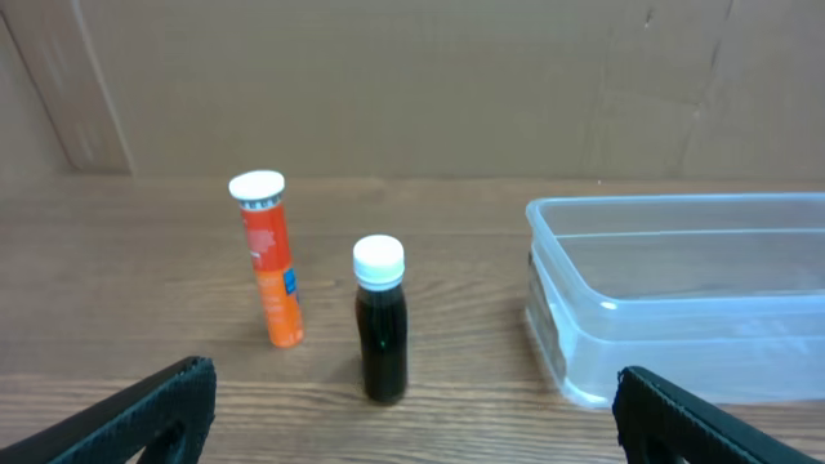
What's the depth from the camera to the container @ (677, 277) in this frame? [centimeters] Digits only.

37.6

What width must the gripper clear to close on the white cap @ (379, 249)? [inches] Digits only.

1.1

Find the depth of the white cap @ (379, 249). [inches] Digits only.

9.7

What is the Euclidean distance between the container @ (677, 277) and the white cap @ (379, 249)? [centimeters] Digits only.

29.1

